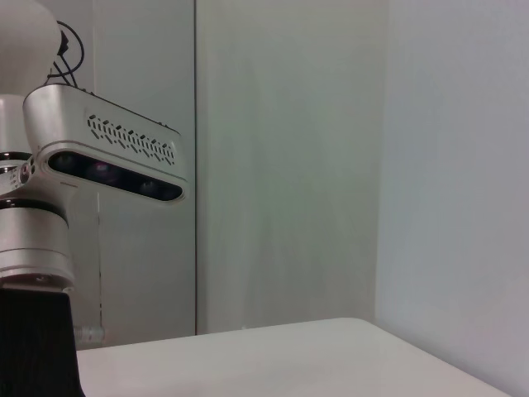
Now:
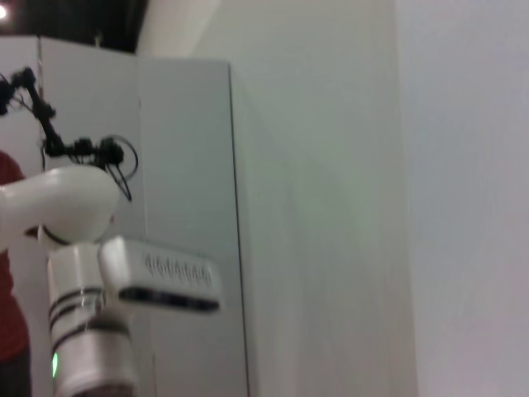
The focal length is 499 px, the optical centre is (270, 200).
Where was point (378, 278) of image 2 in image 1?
[338, 193]
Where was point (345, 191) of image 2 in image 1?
[312, 100]
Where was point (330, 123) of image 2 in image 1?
[301, 23]
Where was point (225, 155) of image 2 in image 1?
[181, 58]
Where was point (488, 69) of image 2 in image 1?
out of view
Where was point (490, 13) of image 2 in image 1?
out of view
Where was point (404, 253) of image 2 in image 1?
[369, 167]
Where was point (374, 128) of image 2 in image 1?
[351, 29]
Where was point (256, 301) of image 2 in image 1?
[207, 217]
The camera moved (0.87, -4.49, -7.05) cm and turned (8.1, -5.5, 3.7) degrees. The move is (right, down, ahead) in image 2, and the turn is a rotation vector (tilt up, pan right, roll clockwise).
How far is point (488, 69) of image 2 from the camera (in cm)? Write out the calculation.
In image 1: out of view, so can't triangulate
Depth by eye ≈ 59.9 cm
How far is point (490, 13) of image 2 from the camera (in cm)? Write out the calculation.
In image 1: out of view, so can't triangulate
Depth by eye ≈ 59.5 cm
